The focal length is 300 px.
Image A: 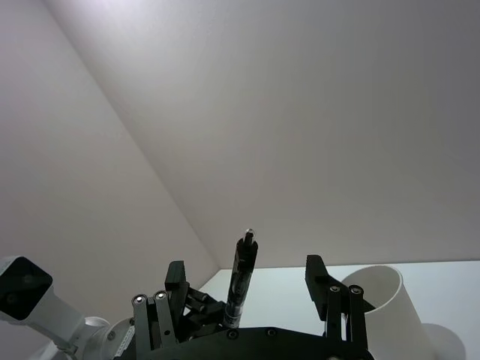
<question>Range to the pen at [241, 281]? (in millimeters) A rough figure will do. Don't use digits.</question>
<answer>one hundred eighty-six millimetres</answer>
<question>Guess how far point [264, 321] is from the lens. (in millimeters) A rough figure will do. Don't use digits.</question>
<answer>five hundred ninety-three millimetres</answer>
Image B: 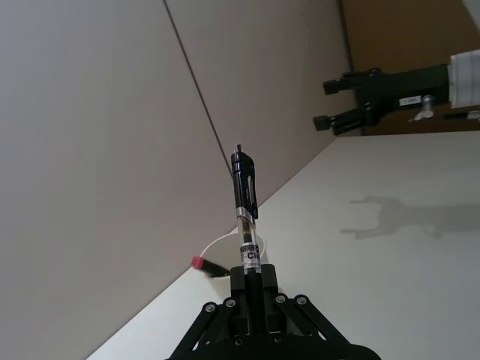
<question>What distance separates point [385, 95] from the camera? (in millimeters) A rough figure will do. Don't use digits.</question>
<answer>three hundred forty-two millimetres</answer>
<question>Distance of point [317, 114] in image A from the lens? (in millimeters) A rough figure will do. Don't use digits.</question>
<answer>four hundred seventy-six millimetres</answer>
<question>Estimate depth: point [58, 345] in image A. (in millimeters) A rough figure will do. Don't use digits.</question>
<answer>three hundred nineteen millimetres</answer>
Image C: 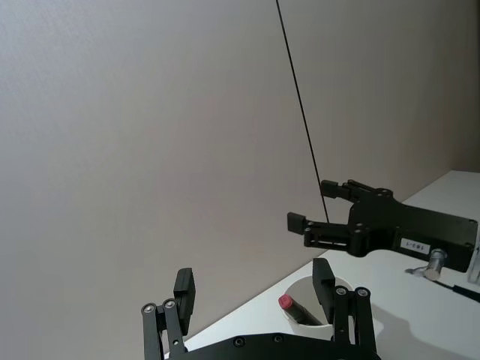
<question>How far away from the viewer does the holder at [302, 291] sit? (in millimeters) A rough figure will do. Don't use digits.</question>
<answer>three hundred ninety-six millimetres</answer>
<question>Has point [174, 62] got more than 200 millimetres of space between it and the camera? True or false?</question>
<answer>true</answer>
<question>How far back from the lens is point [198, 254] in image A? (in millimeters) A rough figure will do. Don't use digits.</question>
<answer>nine hundred one millimetres</answer>
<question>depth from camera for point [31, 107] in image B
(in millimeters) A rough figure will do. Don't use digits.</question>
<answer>four hundred three millimetres</answer>
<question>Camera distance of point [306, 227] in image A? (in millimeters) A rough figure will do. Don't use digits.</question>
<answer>six hundred eleven millimetres</answer>
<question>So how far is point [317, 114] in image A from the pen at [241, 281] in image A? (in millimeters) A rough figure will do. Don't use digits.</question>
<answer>three hundred fifty-seven millimetres</answer>
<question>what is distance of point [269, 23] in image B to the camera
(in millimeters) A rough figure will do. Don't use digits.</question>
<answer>seven hundred eight millimetres</answer>
